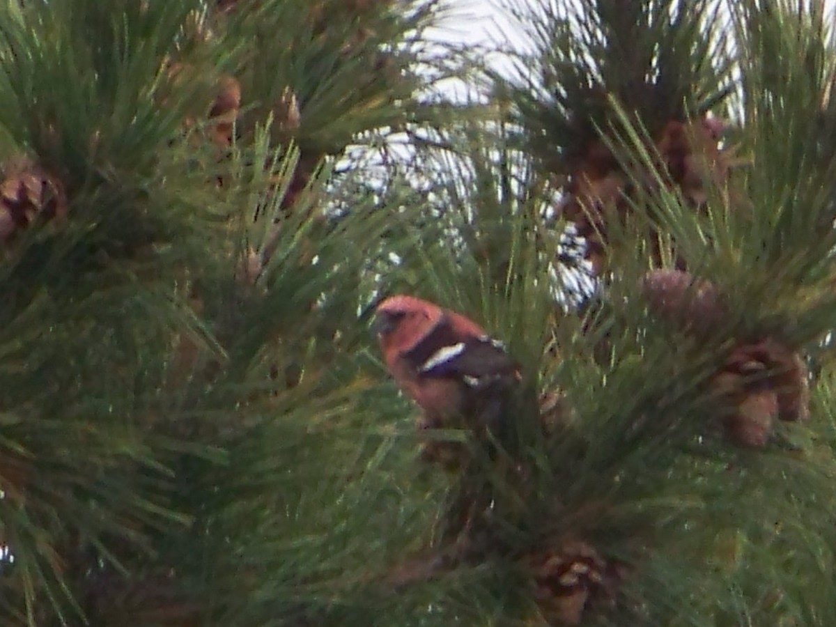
Operator: Does the bird @ 446,365 measure less than 0.15 m from side to side?
Robot: yes
